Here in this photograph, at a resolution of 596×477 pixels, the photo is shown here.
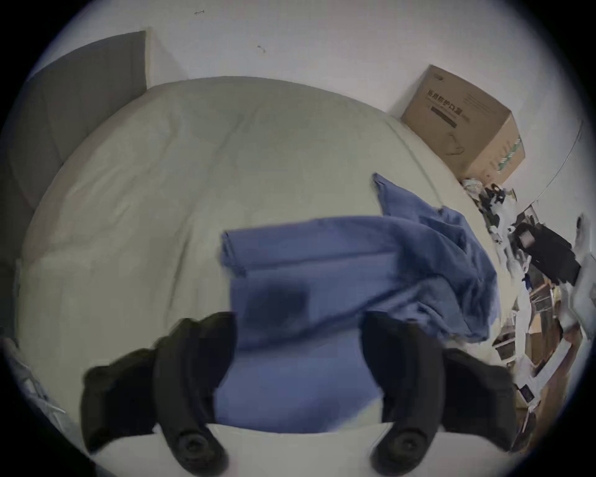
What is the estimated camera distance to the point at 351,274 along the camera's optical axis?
0.163 metres

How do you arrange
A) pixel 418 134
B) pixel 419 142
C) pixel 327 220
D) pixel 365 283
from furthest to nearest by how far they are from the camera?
pixel 418 134
pixel 419 142
pixel 327 220
pixel 365 283

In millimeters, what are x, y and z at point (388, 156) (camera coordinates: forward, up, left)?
(373, 206, -226)

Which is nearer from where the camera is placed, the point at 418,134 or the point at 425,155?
the point at 425,155

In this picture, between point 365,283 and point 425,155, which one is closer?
point 365,283

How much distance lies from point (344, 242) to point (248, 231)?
9.7 cm

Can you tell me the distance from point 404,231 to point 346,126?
1.221 ft

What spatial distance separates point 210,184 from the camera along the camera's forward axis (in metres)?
0.192

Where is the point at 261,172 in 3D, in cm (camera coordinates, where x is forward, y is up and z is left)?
(22.3, 9.0, 4.9)

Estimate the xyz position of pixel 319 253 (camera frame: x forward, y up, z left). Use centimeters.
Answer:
(16.8, -1.3, -2.0)

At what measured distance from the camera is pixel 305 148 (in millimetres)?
284

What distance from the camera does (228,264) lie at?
15.0 cm

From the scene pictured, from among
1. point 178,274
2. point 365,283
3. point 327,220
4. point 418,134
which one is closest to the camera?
point 178,274

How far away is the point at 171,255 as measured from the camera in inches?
5.46

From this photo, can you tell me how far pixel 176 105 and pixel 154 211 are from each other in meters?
0.403

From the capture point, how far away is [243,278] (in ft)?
0.484

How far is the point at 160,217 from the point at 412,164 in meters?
0.573

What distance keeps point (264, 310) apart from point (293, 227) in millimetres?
85

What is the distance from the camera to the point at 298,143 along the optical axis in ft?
0.940

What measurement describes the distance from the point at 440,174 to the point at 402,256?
560 millimetres

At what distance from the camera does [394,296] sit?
0.165 meters

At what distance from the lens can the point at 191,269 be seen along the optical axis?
13.8 cm

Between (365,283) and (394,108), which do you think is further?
(394,108)
